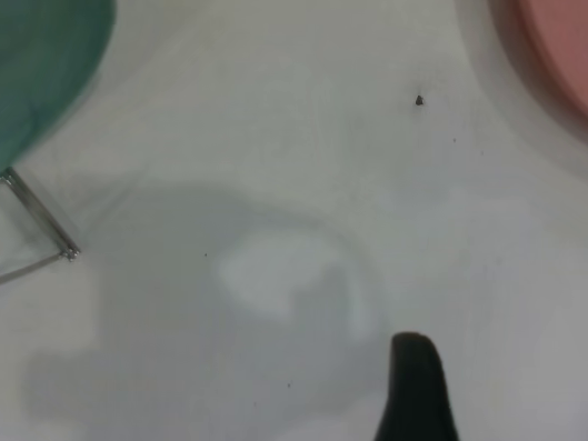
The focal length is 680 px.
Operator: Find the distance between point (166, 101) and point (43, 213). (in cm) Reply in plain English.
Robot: In the real scene, point (166, 101) and point (43, 213) are separated by 6.8 centimetres, point to point.
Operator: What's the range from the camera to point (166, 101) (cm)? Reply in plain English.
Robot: The camera sees point (166, 101) at a depth of 29.3 centimetres.
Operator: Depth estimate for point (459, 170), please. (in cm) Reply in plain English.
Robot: The scene depth at point (459, 170) is 32.5 centimetres.
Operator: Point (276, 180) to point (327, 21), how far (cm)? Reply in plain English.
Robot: Point (327, 21) lies at a distance from point (276, 180) of about 7.7 centimetres.
